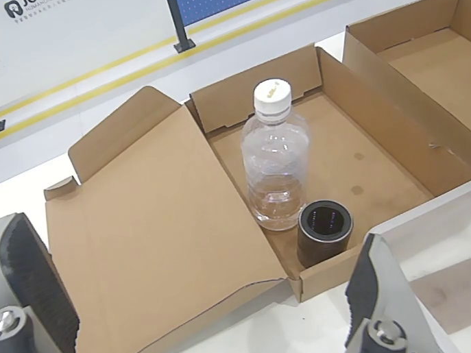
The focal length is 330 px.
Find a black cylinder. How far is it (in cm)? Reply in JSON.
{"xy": [323, 223], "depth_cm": 33.8}
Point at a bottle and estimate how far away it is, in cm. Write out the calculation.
Location: (275, 135)
Opposite edges: (242, 152), (307, 157)
Size in the image = √((307 − 242)² + (157 − 152)²) = 65 px
True size ≈ 6.1 cm
Distance = focal length × true size ÷ size in the image = 330 × 6.1 ÷ 65 = 31.0 cm
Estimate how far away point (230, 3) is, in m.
2.230
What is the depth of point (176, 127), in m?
0.460
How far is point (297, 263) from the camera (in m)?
0.371
